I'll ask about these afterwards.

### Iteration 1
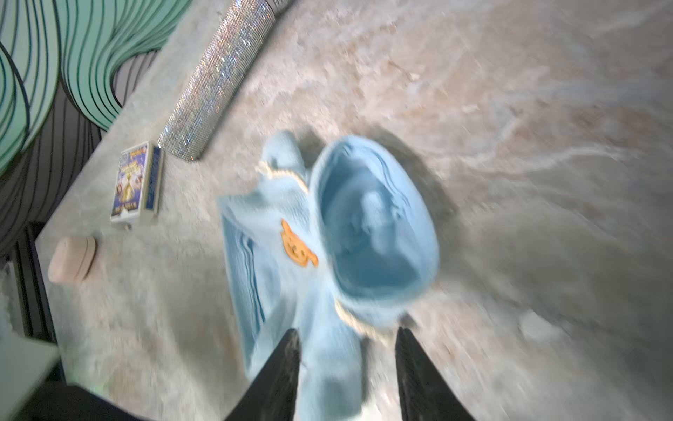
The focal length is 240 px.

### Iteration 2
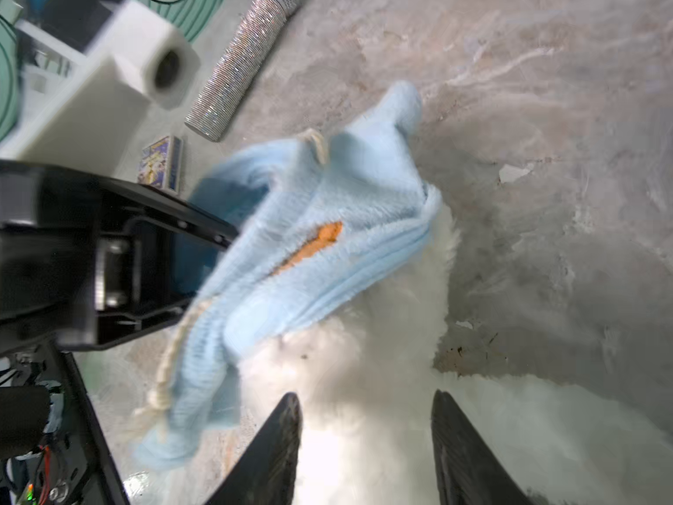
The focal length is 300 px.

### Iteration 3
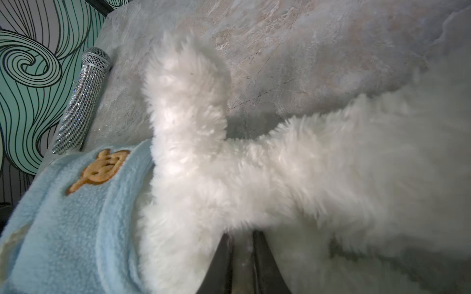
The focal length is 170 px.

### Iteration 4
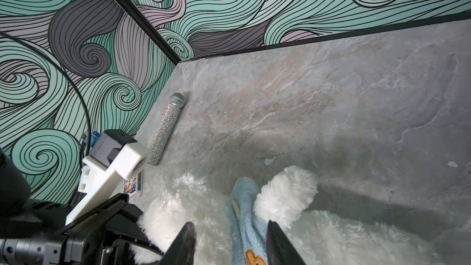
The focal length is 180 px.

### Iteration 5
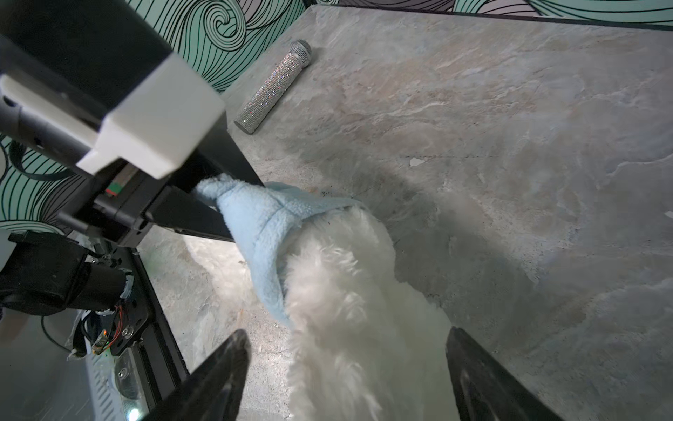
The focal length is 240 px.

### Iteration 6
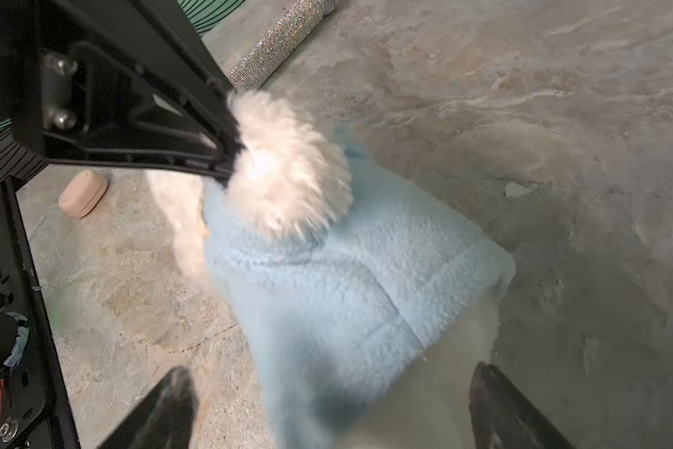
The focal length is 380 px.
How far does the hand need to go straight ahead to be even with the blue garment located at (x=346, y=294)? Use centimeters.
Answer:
around 2.9 cm
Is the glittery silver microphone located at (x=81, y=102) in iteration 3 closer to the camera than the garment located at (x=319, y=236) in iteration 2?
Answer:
no
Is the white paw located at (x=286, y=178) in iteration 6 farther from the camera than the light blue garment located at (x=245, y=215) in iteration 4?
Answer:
no
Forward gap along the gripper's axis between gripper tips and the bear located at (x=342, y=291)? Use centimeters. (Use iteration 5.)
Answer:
around 2.4 cm
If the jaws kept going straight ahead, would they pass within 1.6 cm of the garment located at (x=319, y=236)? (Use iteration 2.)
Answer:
no
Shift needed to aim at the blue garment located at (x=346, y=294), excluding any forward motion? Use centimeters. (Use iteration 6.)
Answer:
0.7 cm to the right, 0.0 cm up
